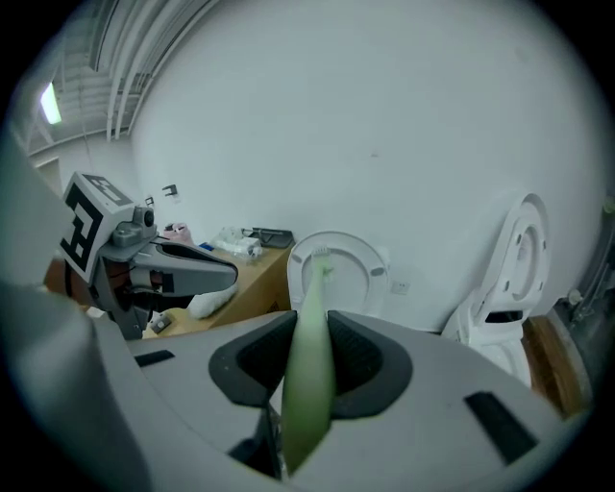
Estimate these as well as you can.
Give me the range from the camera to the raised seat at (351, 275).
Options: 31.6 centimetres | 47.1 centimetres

47.1 centimetres

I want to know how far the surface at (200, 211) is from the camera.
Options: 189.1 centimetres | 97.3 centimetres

97.3 centimetres

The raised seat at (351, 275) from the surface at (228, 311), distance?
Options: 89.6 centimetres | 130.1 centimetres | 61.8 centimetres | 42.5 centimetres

42.5 centimetres

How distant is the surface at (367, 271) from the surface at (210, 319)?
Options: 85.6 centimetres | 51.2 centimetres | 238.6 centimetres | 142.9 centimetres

51.2 centimetres

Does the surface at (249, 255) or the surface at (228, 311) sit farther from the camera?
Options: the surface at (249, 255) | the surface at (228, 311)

the surface at (249, 255)

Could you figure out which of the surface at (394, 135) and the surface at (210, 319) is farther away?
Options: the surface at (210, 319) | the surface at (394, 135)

the surface at (394, 135)

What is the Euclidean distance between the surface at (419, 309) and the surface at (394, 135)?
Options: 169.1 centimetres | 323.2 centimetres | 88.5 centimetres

88.5 centimetres

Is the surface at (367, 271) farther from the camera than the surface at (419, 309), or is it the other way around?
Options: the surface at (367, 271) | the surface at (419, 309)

the surface at (419, 309)

